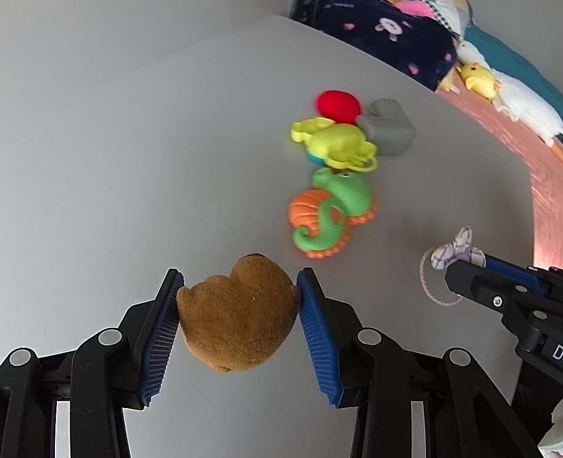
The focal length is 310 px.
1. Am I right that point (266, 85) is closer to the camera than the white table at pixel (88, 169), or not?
No
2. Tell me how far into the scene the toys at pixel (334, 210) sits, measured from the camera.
Approximately 7.9 inches
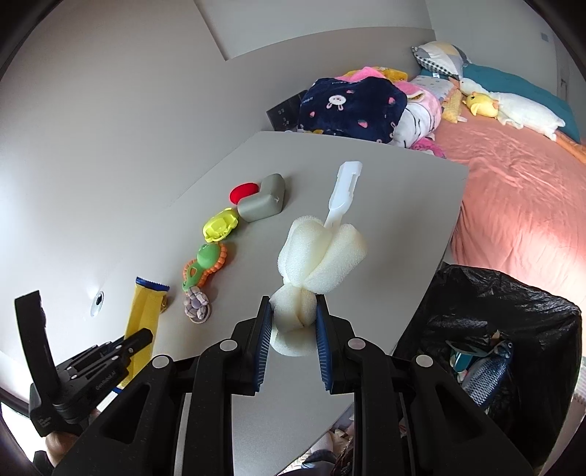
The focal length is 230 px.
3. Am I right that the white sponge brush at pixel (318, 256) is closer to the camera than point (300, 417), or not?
Yes
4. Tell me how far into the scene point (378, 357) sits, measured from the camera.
Approximately 2.7 inches
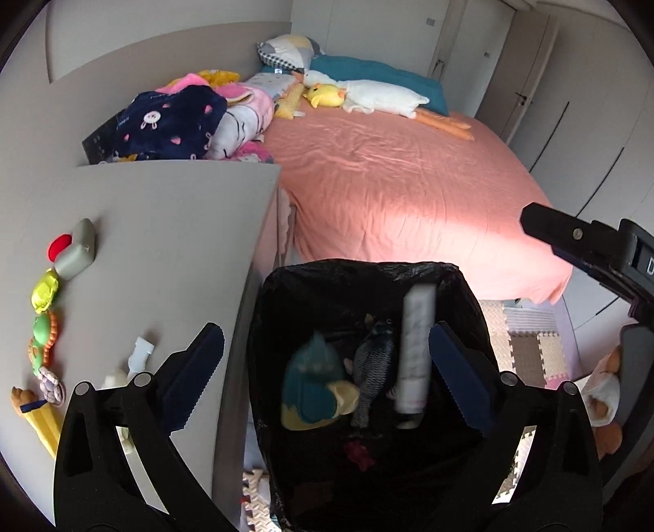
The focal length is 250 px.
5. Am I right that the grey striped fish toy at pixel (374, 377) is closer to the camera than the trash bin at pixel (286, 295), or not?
No
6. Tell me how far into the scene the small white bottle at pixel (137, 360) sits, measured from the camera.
Approximately 6.0 inches
